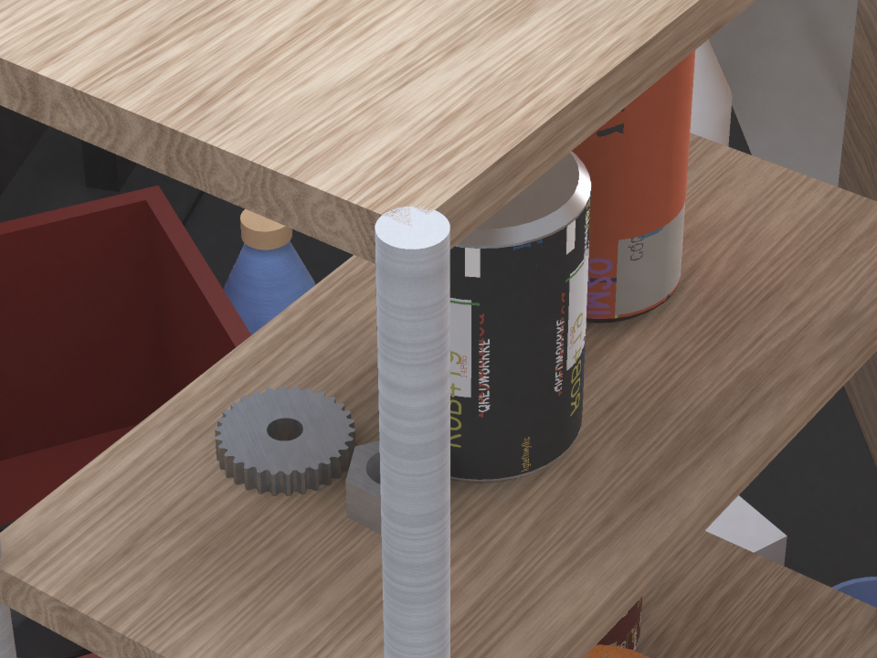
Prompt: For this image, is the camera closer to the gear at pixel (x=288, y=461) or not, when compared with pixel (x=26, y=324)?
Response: yes

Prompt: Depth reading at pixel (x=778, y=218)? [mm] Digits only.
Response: 1060

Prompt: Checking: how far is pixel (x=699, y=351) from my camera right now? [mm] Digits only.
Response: 990

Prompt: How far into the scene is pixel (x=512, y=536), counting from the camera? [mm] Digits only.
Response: 907

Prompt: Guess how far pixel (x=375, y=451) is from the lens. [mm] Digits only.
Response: 917

